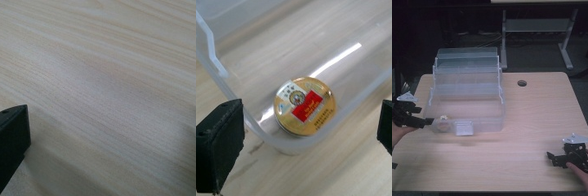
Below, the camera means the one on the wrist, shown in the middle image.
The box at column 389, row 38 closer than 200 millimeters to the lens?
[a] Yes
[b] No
b
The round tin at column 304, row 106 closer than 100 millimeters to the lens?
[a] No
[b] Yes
a
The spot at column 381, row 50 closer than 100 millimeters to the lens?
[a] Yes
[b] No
b
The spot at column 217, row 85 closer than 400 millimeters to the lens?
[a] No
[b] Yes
b
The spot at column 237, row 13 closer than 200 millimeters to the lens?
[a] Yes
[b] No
b
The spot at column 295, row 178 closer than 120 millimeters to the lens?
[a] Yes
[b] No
b
